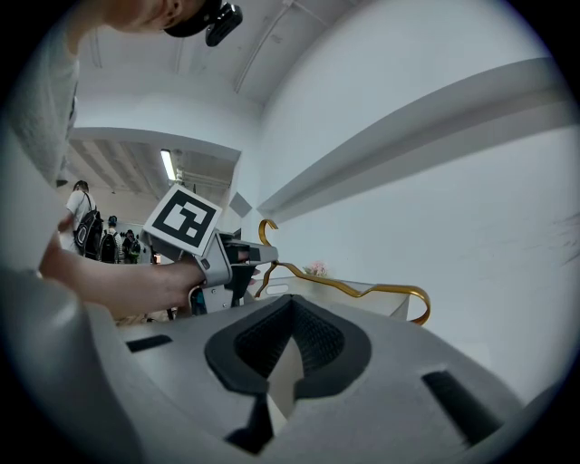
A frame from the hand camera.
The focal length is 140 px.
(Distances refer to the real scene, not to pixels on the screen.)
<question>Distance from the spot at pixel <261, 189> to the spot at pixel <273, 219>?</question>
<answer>29.2 centimeters</answer>
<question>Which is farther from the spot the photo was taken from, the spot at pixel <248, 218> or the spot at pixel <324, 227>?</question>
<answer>the spot at pixel <248, 218></answer>
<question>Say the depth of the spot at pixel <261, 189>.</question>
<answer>114.2 centimeters</answer>
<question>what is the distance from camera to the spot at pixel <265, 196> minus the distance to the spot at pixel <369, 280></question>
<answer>57.0 centimeters</answer>
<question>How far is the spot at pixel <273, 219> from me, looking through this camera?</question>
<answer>125.1 centimeters</answer>
